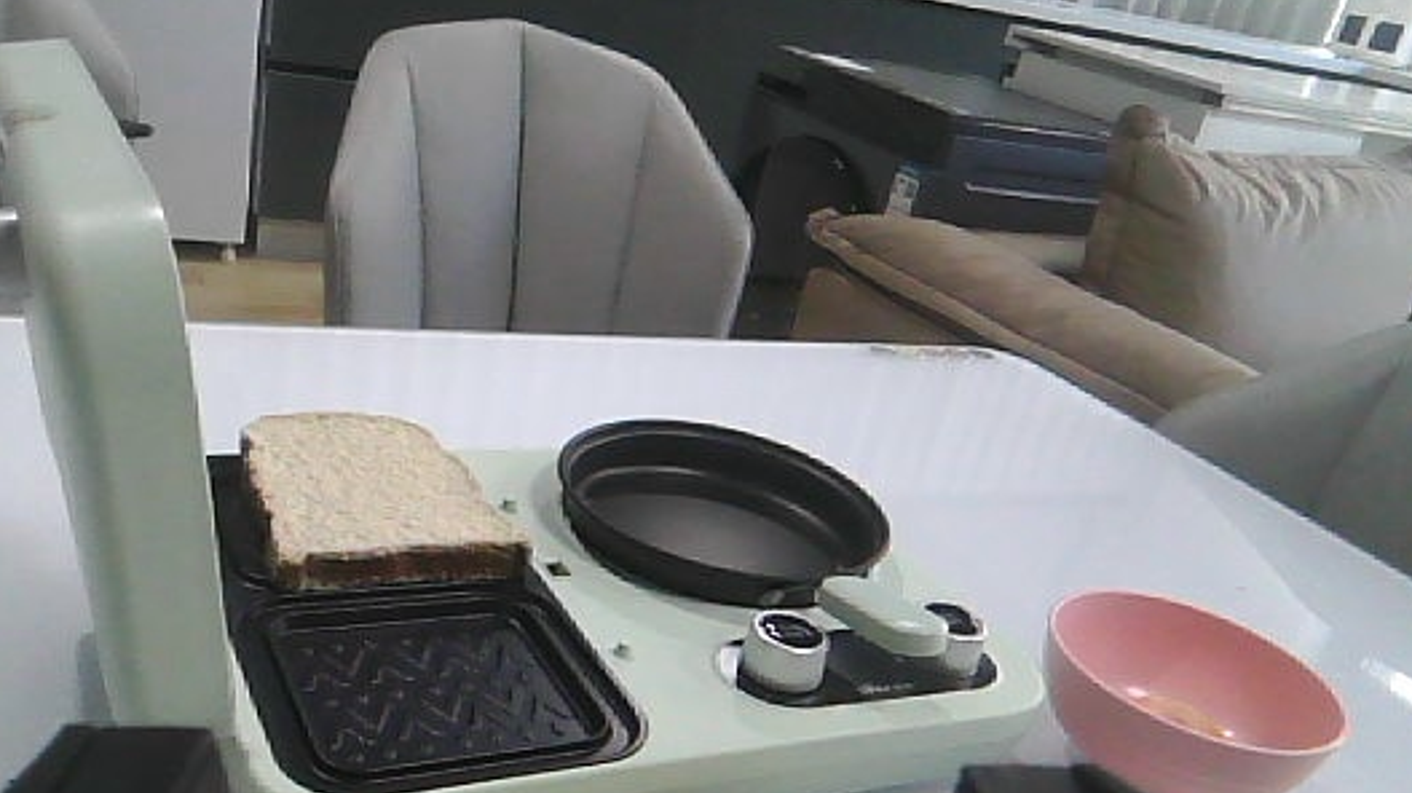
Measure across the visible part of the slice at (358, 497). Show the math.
Physical size ≈ 9.8 cm
Opposite edges: (258, 502), (480, 493)
Size in pixels = √((480 - 258)² + (502 - 493)²) = 222 px
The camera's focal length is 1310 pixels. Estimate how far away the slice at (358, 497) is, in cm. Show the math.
Depth = focal length × physical size / size in pixels = 1310 × 9.8 / 222 = 57.8 cm
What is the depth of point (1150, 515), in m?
0.931
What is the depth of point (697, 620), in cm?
56.4
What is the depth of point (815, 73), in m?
2.411
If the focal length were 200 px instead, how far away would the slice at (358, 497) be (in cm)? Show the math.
Depth = focal length × physical size / size in pixels = 200 × 9.8 / 222 = 8.8 cm
